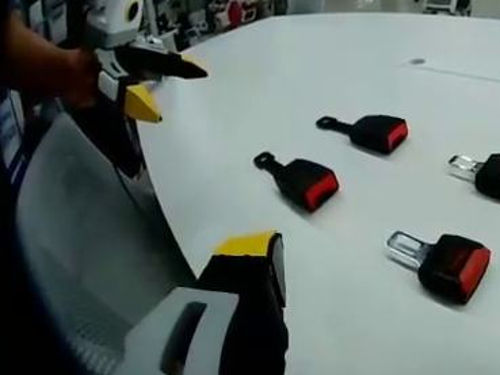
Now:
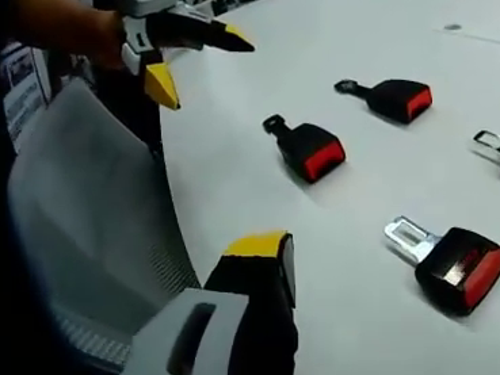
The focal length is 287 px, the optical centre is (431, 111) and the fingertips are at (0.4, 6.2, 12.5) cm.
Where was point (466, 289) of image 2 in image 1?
[462, 281]
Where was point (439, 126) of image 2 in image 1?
[416, 154]
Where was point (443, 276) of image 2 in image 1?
[442, 274]
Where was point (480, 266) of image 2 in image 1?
[469, 261]
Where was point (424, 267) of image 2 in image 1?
[424, 269]
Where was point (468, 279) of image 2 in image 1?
[461, 274]
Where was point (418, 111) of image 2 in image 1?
[396, 143]
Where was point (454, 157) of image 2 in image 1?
[432, 179]
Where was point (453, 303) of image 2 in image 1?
[452, 294]
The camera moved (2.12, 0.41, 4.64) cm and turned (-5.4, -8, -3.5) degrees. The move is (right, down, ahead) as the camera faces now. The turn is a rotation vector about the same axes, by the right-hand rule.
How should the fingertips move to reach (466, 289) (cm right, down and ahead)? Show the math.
Same point in image 1: (462, 281)
Lens distortion: significant, but it mostly cancels in the depth
Without the rotation = (462, 281) rotated by (5.4, 8, 3.5) degrees = (491, 252)
Shift in y = 252 - 289 = -37 px
Pixels from centre = 252 - 111 = 141 px
Depth = (focal length * move down - pixels from centre * move ahead) / shift = (287 * 0.41 - 141 * 4.64) / (-37) = (117.67 - 654.24) / (-37) = -536.57 / (-37) = 14.5 cm
Right of the camera ≈ 2.1 cm
Down from the camera ≈ 10.5 cm
Offset = (right, down, depth) - fingertips = (2.1, 10.5, 14.5) - (0.4, 6.2, 12.5) = (1.7, 4.3, 2.0) cm
Between the fingers? no
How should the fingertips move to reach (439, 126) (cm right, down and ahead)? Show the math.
Same point in image 1: (416, 154)
Lens distortion: small
Without the rotation = (416, 154) rotated by (5.4, 8, 3.5) degrees = (454, 127)
Shift in x = 454 - 439 = 15 px
Pixels from centre = 454 - 431 = 23 px
Depth = (focal length * move right - pixels from centre * move ahead) / shift = (287 * 2.12 - 23 * 4.64) / 15 = (608.44 - 106.72) / 15 = 501.72 / 15 = 33.4 cm
Right of the camera = (x - centre x) * depth / focal length = (439 - 431) * 33.4 / 287 = 0.9 cm
Down from the camera = (y - centre y) * depth / focal length = (126 - 111) * 33.4 / 287 = 1.7 cm
Offset = (right, down, depth) - fingertips = (0.9, 1.7, 33.4) - (0.4, 6.2, 12.5) = (0.5, -4.5, 20.9) cm
Between the fingers? no
